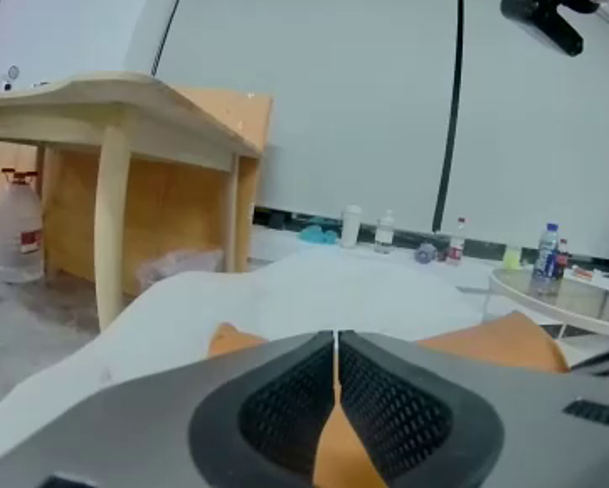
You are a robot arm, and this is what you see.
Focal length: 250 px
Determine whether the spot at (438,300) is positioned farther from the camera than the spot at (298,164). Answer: No
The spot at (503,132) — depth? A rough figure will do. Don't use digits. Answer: Forty-three inches
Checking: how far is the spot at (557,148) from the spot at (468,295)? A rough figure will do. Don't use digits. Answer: Forty-five inches
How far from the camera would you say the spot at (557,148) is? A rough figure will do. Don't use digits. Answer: Forty-two inches
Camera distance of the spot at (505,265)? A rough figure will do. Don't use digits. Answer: Forty-two inches
